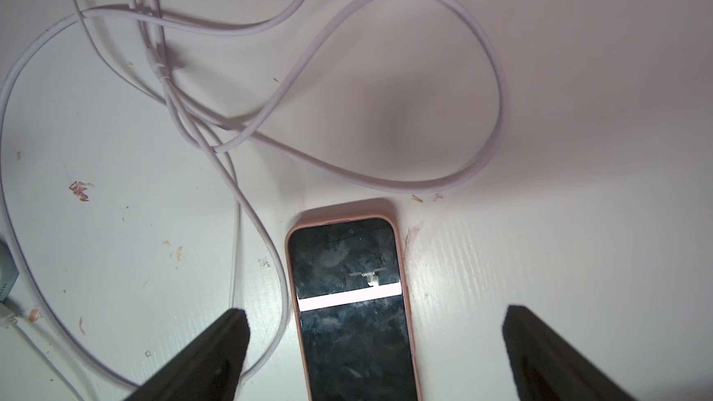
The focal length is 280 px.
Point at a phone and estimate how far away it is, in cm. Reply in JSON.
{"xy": [345, 269], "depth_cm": 18.0}
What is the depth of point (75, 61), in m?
0.188
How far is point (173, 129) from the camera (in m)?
0.188
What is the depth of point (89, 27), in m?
0.187
